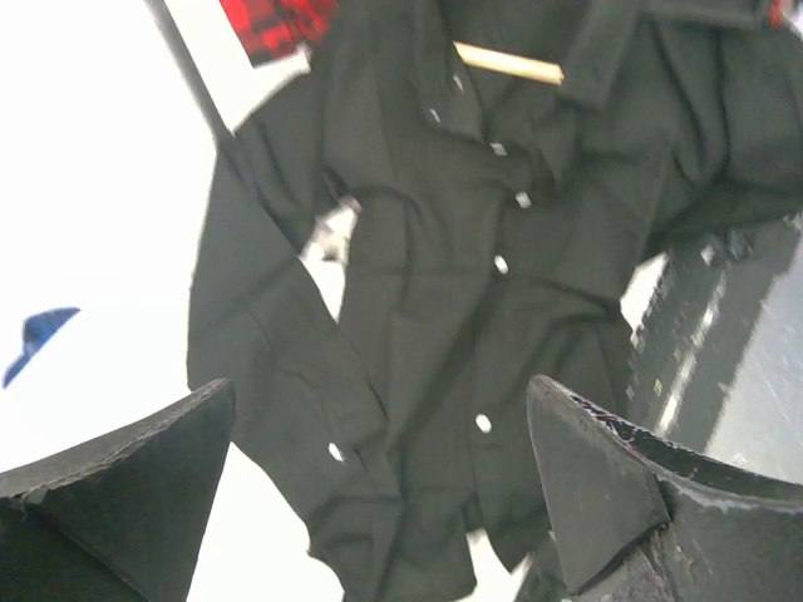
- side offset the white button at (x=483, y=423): 0.08 m right
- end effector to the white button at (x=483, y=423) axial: 0.14 m
